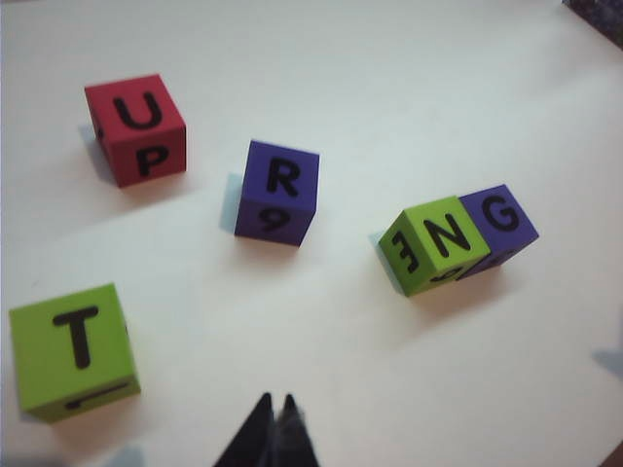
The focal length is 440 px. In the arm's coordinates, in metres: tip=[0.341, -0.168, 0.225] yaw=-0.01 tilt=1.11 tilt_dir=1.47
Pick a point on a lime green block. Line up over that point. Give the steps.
Lime green block: pixel (74, 360)
Going straight down, the gripper lands: below the picture
Error right in the picture ~ -0.087 m
Error up in the picture ~ 0.047 m
Picture right, in the arm's axes = (cos(yaw), sin(yaw)) = (cos(-0.01), sin(-0.01)) = (1.000, -0.010)
Picture up, in the arm's axes = (-sin(yaw), cos(yaw)) = (0.010, 1.000)
Move = error right * picture right + error up * picture up = -0.087 * (1.000, -0.010) + 0.047 * (0.010, 1.000) = (-0.087, 0.048) m
New position = tip + move = (0.341, -0.168) + (-0.087, 0.048) = (0.254, -0.120) m
Distance to move = sqrt((-0.087)**2 + 0.048**2) = 0.099 m
Lined up to begin with (within 0.02 m)? 0.099 >= 0.02, so no
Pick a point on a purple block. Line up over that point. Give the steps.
Purple block: pixel (279, 185)
Going straight down, the gripper lands: below the picture
Error right in the picture ~ 0.004 m
Error up in the picture ~ 0.174 m
Picture right, in the arm's axes = (cos(yaw), sin(yaw)) = (cos(-0.01), sin(-0.01)) = (1.000, -0.010)
Picture up, in the arm's axes = (-sin(yaw), cos(yaw)) = (0.010, 1.000)
Move = error right * picture right + error up * picture up = 0.004 * (1.000, -0.010) + 0.174 * (0.010, 1.000) = (0.006, 0.174) m
New position = tip + move = (0.341, -0.168) + (0.006, 0.174) = (0.347, 0.006) m
Distance to move = sqrt(0.006**2 + 0.174**2) = 0.174 m
Lined up to begin with (within 0.02 m)? 0.174 >= 0.02, so no
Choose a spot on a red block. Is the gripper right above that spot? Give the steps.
Red block: pixel (139, 126)
Going straight down, the gripper lands: below the picture
Error right in the picture ~ -0.091 m
Error up in the picture ~ 0.200 m
Picture right, in the arm's axes = (cos(yaw), sin(yaw)) = (cos(-0.01), sin(-0.01)) = (1.000, -0.010)
Picture up, in the arm's axes = (-sin(yaw), cos(yaw)) = (0.010, 1.000)
Move = error right * picture right + error up * picture up = -0.091 * (1.000, -0.010) + 0.200 * (0.010, 1.000) = (-0.089, 0.201) m
New position = tip + move = (0.341, -0.168) + (-0.089, 0.201) = (0.252, 0.033) m
Distance to move = sqrt((-0.089)**2 + 0.201**2) = 0.220 m
Lined up (within 0.02 m)? 0.220 >= 0.02, so no
